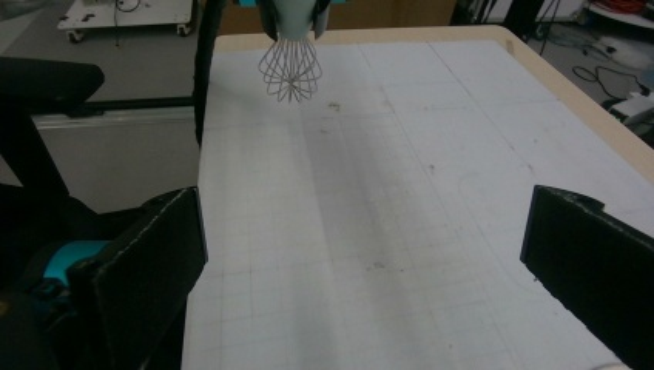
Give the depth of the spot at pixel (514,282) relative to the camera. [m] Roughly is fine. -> approximately 0.29 meters
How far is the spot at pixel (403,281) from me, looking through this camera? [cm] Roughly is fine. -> approximately 29 centimeters
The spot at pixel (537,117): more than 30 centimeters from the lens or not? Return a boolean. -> true
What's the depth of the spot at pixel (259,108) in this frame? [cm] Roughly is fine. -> approximately 45 centimeters
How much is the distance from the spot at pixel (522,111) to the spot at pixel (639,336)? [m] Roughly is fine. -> approximately 0.48 meters
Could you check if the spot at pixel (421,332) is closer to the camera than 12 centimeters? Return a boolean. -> false
